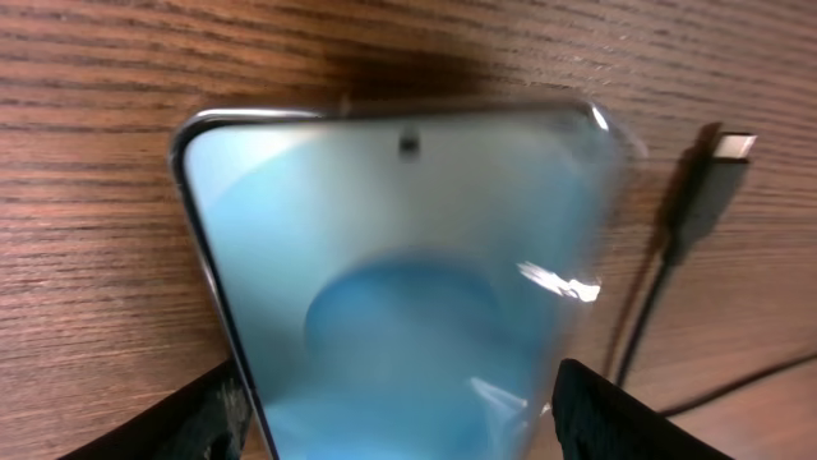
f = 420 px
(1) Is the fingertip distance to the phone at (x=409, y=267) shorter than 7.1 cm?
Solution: yes
